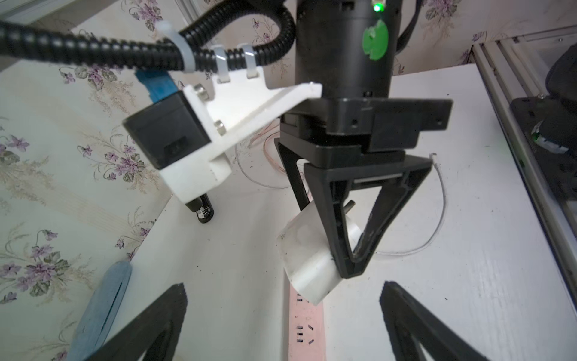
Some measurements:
Is the white charger block less than 80 mm from where the fingers end?
A. No
B. Yes
B
left shift needed to align gripper with the pink power strip?
A. No
B. Yes
A
What is the depth gap between the gripper fingertips and the pink power strip, along the approach direction only?
A. 85 mm
B. 50 mm
A
The pink power strip relative to the end effector axis, up/down, as seen from the wrist camera?
A. down 192 mm
B. up 192 mm
A
